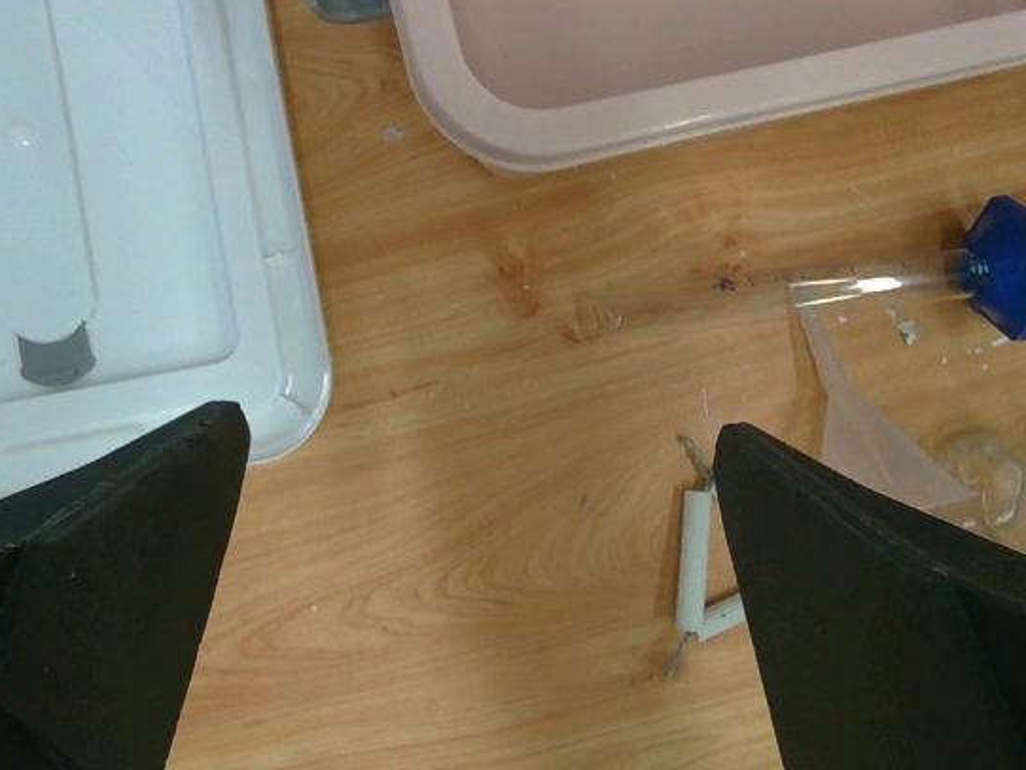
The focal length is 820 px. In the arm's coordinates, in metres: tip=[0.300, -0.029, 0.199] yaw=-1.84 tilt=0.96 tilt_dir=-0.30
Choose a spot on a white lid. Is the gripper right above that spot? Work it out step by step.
White lid: pixel (0, 146)
Going straight down, the gripper lands at: (465, 409)
Offset right in the image: about -0.192 m
Offset up in the image: about 0.104 m
Image right, in the arm's axes = (cos(yaw), sin(yaw)) = (cos(-1.84), sin(-1.84)) = (-0.266, -0.964)
Image up, in the arm's axes = (-sin(yaw), cos(yaw)) = (0.964, -0.266)
Move = offset right * image right + offset up * image up = -0.192 * (-0.266, -0.964) + 0.104 * (0.964, -0.266) = (0.151, 0.157) m
New position = tip + move = (0.300, -0.029) + (0.151, 0.157) = (0.451, 0.128) m
Length of the move = sqrt(0.151^2 + 0.157^2) = 0.218 m
Lined up (within 0.02 m)? 0.218 >= 0.02, so no
